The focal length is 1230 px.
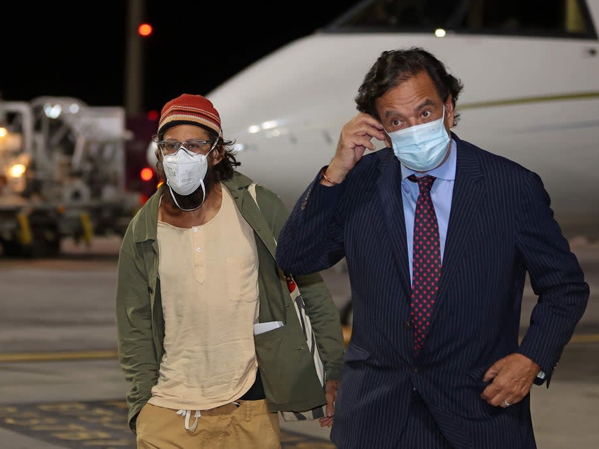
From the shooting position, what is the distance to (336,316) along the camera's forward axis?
410 centimetres

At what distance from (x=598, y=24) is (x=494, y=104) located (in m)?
1.05

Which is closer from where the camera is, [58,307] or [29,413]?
[29,413]

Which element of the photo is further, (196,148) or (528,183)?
(196,148)

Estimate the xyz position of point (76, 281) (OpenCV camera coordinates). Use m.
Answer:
(-3.10, 0.80, 17.12)

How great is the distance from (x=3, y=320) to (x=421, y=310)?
9.77 meters

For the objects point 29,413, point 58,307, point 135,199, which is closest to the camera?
point 29,413

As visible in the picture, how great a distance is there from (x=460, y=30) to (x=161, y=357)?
5123 millimetres

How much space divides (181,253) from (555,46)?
5.17 meters

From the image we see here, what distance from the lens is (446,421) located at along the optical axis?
3.22m

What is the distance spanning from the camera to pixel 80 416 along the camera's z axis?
7340 mm

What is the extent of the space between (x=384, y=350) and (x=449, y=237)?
356mm

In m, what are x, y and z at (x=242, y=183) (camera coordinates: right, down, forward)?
(-0.19, -0.14, 4.12)

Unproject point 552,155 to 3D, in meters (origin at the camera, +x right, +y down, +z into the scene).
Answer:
(1.70, -0.46, 8.25)

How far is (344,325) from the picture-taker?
10015 millimetres

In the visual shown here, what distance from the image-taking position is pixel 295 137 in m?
7.96

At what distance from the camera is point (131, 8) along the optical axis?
2539 centimetres

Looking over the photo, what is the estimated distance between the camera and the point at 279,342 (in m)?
3.93

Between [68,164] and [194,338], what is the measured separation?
20.0 meters

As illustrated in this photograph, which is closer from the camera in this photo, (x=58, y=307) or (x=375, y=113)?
(x=375, y=113)

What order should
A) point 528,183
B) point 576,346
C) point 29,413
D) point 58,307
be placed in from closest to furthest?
point 528,183, point 29,413, point 576,346, point 58,307

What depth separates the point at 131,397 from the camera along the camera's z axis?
3.98 m

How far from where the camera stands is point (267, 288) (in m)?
4.00
